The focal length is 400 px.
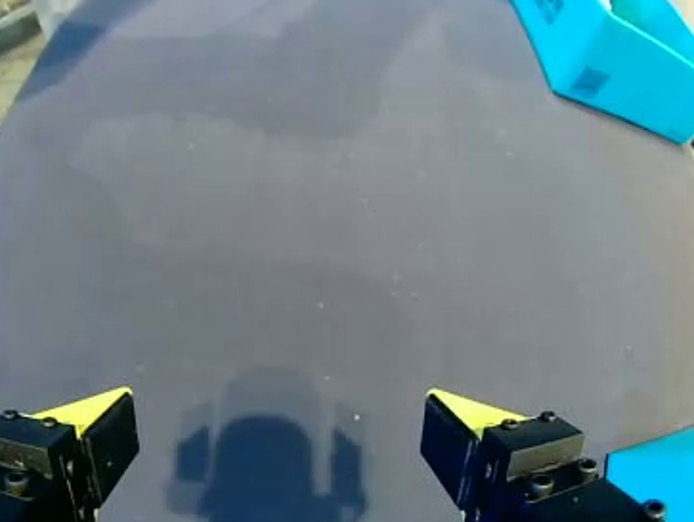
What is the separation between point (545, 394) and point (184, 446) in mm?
287

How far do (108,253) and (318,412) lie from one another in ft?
0.671

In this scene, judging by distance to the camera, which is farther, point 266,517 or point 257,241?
point 257,241

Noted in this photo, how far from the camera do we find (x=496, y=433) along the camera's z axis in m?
0.083

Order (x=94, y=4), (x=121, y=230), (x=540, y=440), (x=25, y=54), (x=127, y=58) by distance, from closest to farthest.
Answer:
(x=540, y=440) < (x=121, y=230) < (x=127, y=58) < (x=94, y=4) < (x=25, y=54)

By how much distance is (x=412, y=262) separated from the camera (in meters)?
0.319

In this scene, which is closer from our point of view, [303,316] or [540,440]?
[540,440]

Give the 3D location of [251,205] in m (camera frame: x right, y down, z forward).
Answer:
(-0.076, -0.045, 0.314)

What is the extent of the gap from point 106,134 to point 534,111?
0.458 m

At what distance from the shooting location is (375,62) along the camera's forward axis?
1.291 ft

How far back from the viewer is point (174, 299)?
278 mm

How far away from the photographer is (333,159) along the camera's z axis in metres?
0.341

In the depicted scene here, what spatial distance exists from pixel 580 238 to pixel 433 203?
16.7 centimetres

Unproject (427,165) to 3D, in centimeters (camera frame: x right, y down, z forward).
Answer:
(7.5, -8.6, 35.5)

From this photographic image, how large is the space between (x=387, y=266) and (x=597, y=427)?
0.253m

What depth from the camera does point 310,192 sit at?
12.84 inches

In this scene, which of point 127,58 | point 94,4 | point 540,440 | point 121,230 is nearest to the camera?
point 540,440

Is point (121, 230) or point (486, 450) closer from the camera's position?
point (486, 450)

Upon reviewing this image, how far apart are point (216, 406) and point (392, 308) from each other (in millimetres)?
147

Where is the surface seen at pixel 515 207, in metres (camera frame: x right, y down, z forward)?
(0.160, -0.049, 0.356)

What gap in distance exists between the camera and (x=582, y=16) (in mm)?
346

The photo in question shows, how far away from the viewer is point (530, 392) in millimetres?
298

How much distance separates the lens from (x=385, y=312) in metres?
0.301
